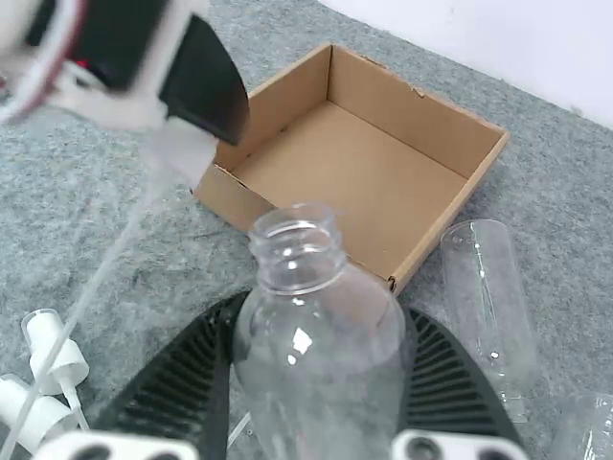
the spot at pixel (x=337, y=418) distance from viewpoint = 0.108 m
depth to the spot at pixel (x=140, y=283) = 0.283 m
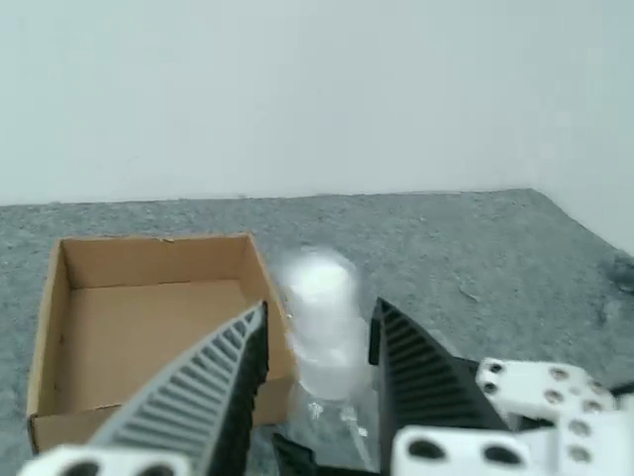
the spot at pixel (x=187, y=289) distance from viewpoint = 0.444 m
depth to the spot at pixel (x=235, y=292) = 0.453 m
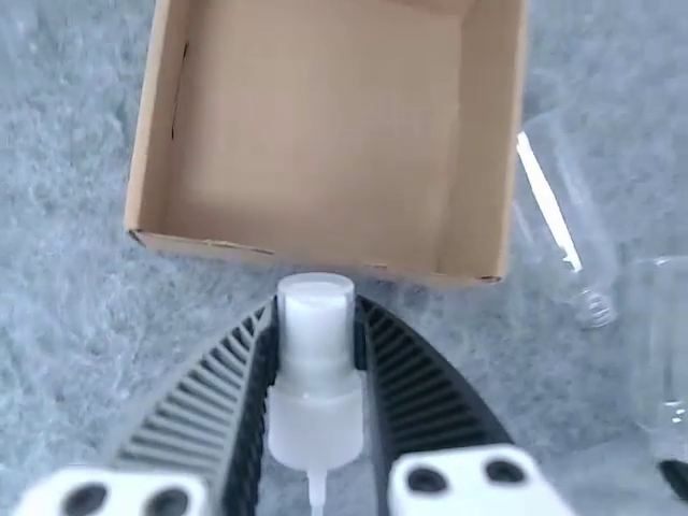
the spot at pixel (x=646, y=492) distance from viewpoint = 0.259 m
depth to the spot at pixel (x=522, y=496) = 0.071 m
